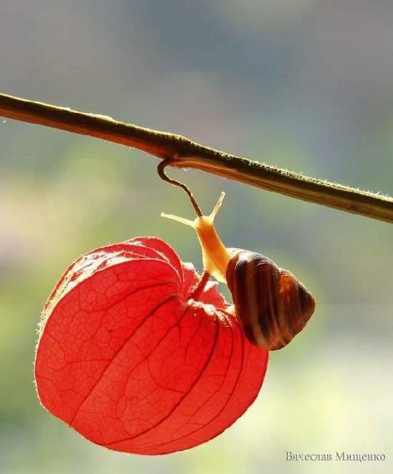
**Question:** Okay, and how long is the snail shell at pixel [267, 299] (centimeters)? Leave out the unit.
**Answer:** 1.9

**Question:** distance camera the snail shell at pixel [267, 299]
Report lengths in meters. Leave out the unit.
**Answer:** 0.161

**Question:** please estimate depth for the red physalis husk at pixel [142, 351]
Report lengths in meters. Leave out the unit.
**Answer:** 0.161

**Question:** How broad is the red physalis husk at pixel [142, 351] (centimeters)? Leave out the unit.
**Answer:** 4.2

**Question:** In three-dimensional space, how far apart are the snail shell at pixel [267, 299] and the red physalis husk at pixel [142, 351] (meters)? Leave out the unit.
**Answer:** 0.025

